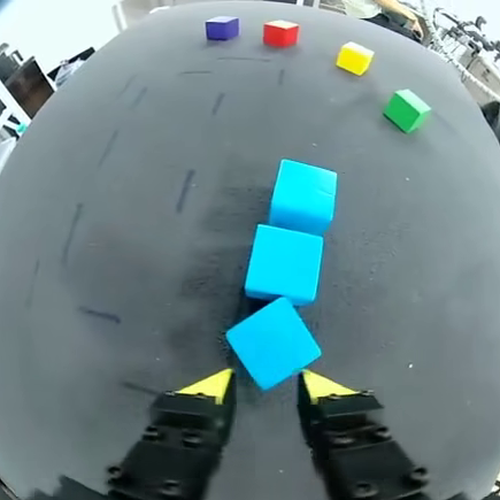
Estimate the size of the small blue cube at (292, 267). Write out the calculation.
True size ≈ 3.1 cm
Endpoints: (249, 259), (319, 273)
Size in the image = √((319 - 249)² + (273 - 259)²) = 71 px
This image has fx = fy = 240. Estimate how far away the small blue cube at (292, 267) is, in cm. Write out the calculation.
Distance from the camera = focal length × true size / size in the image = 240 × 3.1 / 71 = 10.5 cm
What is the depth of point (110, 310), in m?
0.12
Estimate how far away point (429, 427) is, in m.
0.12
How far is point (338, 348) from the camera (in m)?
0.13
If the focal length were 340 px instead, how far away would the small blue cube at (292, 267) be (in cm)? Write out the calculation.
Distance from the camera = focal length × true size / size in the image = 340 × 3.1 / 71 = 14.8 cm
